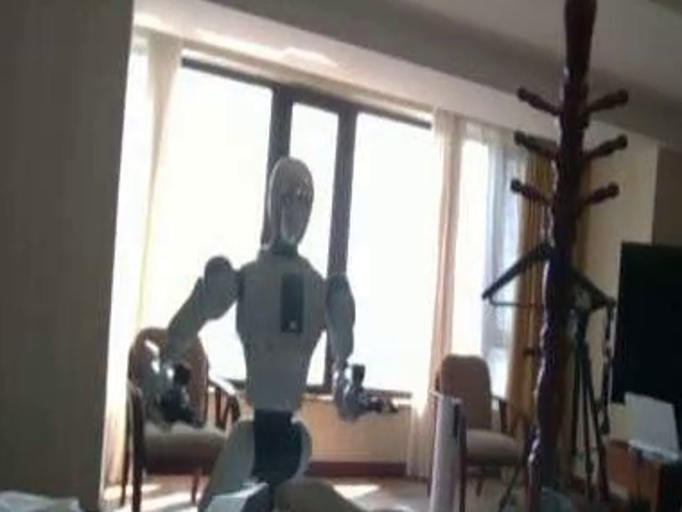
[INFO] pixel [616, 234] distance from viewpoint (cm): 498
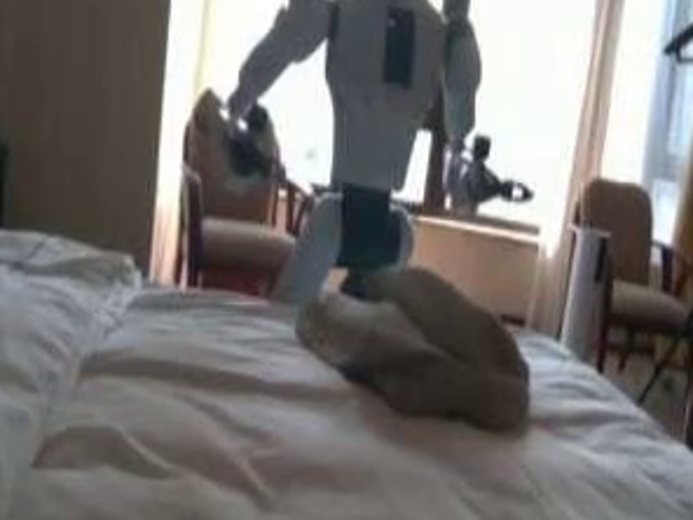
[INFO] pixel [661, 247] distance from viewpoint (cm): 456
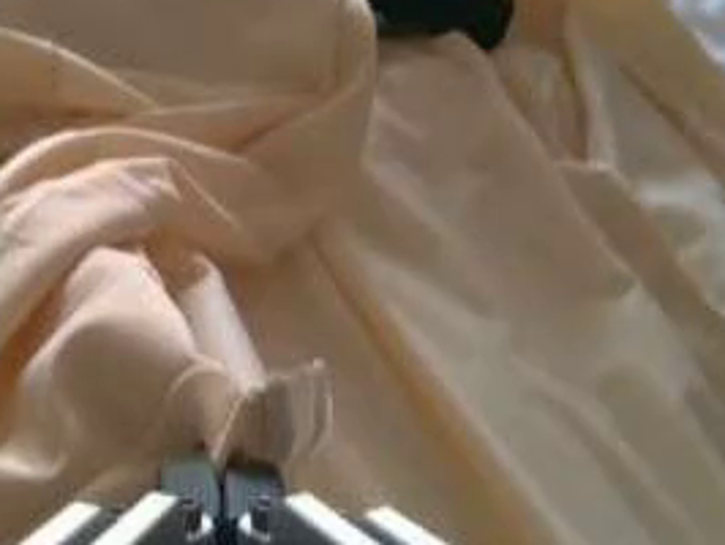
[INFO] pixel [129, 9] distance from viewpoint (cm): 50
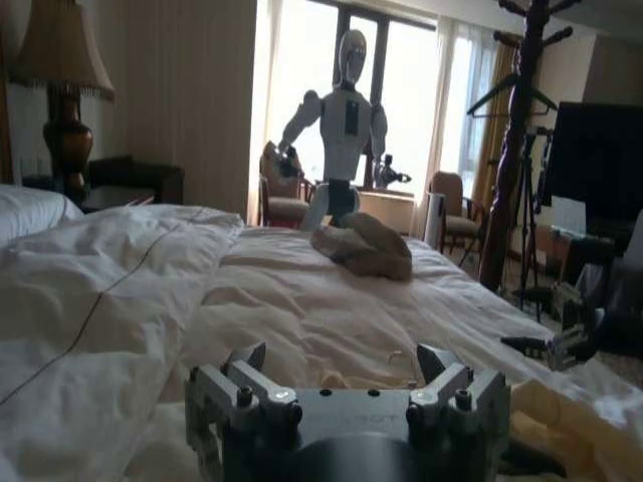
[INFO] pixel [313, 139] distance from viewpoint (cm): 443
